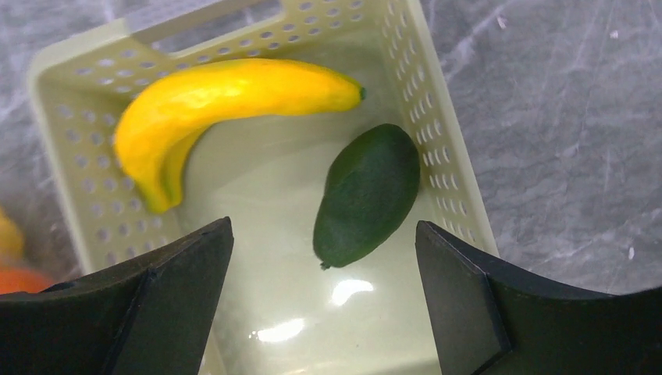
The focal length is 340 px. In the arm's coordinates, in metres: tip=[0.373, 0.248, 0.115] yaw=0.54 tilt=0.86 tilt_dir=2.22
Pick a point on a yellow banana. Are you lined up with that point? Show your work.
Yellow banana: at (244, 87)
Where the gripper would land if it went straight down: (338, 216)
Offset right in the picture ≈ -0.049 m
Offset up in the picture ≈ 0.071 m
Picture right, in the arm's axes = (cos(yaw), sin(yaw)) = (cos(0.54), sin(0.54)) = (0.858, 0.514)
Picture up, in the arm's axes = (-sin(yaw), cos(yaw)) = (-0.514, 0.858)
Move = offset right · picture right + offset up · picture up = -0.049 · (0.858, 0.514) + 0.071 · (-0.514, 0.858) = (-0.079, 0.036) m
New position = tip + move = (0.373, 0.248) + (-0.079, 0.036) = (0.294, 0.284) m
Distance to move = √((-0.079)² + 0.036²) = 0.087 m
Lined up (within 0.02 m)? 0.087 ≥ 0.02, so no
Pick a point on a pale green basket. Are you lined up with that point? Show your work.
Pale green basket: at (366, 38)
Where the gripper would land if it went straight down: (338, 216)
Offset right in the picture ≈ 0.015 m
Offset up in the picture ≈ 0.124 m
Picture right, in the arm's axes = (cos(yaw), sin(yaw)) = (cos(0.54), sin(0.54)) = (0.858, 0.514)
Picture up, in the arm's axes = (-sin(yaw), cos(yaw)) = (-0.514, 0.858)
Move = offset right · picture right + offset up · picture up = 0.015 · (0.858, 0.514) + 0.124 · (-0.514, 0.858) = (-0.051, 0.114) m
New position = tip + move = (0.373, 0.248) + (-0.051, 0.114) = (0.322, 0.362) m
Distance to move = √((-0.051)² + 0.114²) = 0.125 m
Lined up (within 0.02 m)? 0.125 ≥ 0.02, so no
